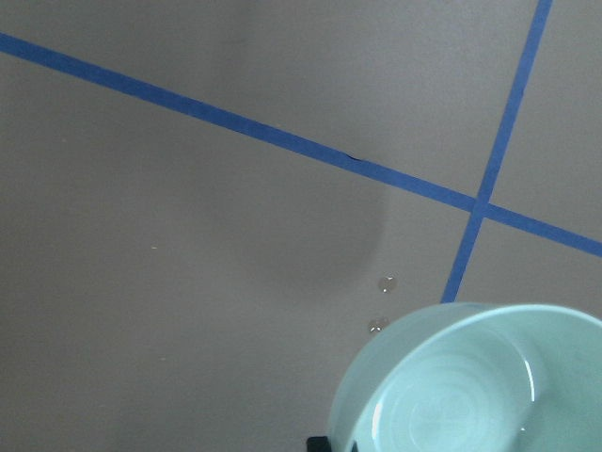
Can you tell how far the spot at (514, 293) is from the camera (m)? Its depth is about 0.305m.
Can you tell how far the spot at (250, 311) is from the camera (m)? Its depth is about 0.278m.
Can you tell how far the spot at (300, 204) is from the camera (m)? Its depth is about 0.276m.
Can you tell how far the spot at (168, 160) is from the camera (m)? Its depth is about 0.262m.
Can you tell how far the spot at (102, 257) is from the camera (m)? Its depth is about 0.261m.
Can you tell how far the spot at (344, 248) is from the camera (m)? Its depth is about 0.283m.
How far away does the spot at (282, 198) sit from the point where this was shot (m)? 0.274m from the camera.
